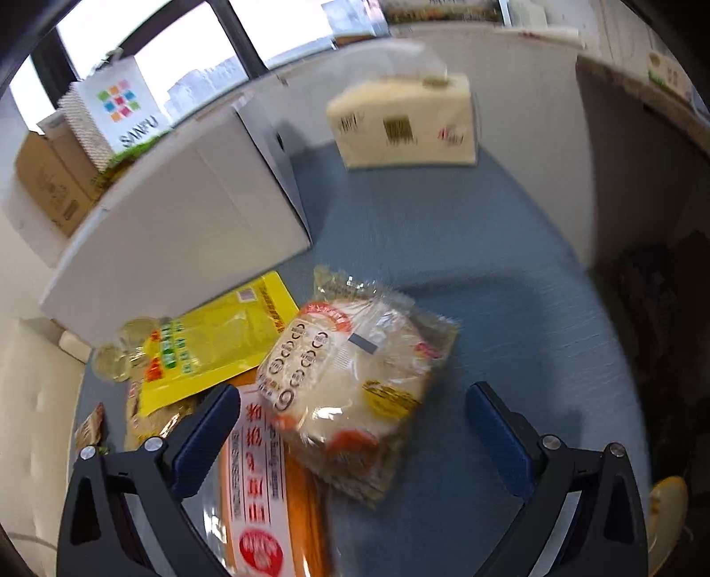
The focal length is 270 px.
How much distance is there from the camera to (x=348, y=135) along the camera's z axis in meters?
0.220

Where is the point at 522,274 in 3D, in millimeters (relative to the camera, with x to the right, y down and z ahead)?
(90, -17, 122)

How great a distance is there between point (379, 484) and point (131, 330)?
229mm

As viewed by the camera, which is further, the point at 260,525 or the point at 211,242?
the point at 211,242

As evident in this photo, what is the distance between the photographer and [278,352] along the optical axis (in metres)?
0.106

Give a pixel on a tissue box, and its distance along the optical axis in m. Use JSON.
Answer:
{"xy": [404, 120], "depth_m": 0.189}

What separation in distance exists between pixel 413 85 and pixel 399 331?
208 mm

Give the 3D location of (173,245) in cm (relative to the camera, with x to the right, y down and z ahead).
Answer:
(-13.1, -4.6, 16.8)

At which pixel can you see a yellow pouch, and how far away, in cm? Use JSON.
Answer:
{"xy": [213, 337], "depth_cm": 14.3}

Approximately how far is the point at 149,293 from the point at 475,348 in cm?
24.5

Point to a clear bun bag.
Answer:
(350,386)

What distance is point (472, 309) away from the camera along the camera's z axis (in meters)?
0.122

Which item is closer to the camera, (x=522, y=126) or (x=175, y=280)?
(x=175, y=280)

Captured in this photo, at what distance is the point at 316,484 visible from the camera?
9.8 cm

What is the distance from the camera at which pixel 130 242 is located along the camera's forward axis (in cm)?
15.0

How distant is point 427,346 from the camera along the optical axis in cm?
10.6

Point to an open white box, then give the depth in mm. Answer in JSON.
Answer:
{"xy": [177, 222], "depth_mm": 156}

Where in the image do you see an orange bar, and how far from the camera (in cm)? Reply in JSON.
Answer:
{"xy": [266, 488], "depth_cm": 9.3}

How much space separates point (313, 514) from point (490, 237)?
0.552 ft

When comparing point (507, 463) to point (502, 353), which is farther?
point (502, 353)

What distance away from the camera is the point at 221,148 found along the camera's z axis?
130 mm

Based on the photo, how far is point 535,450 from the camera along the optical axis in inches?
2.28
